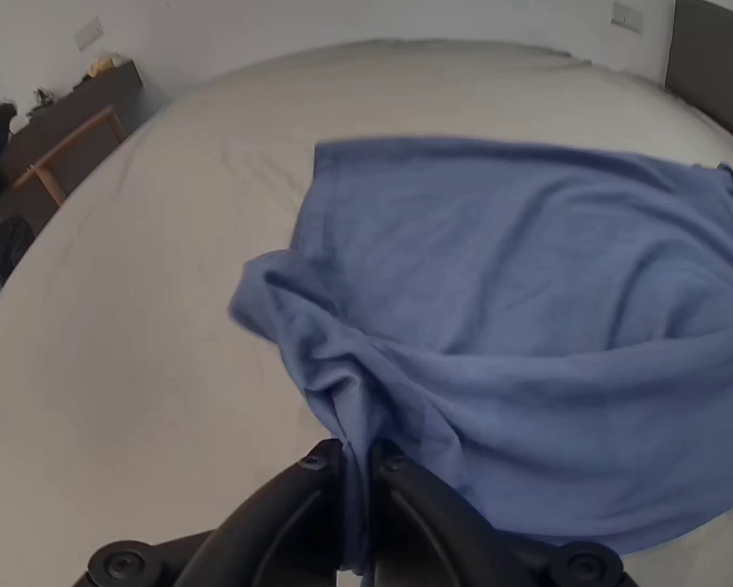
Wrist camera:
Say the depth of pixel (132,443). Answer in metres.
0.142 metres.
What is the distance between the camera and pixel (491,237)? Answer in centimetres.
20.1 centimetres.
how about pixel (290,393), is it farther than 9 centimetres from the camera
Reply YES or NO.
YES.
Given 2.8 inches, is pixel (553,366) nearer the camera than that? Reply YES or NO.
NO.
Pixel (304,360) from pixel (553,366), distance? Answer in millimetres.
112 millimetres.
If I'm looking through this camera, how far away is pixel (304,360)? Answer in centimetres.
12.2 centimetres.
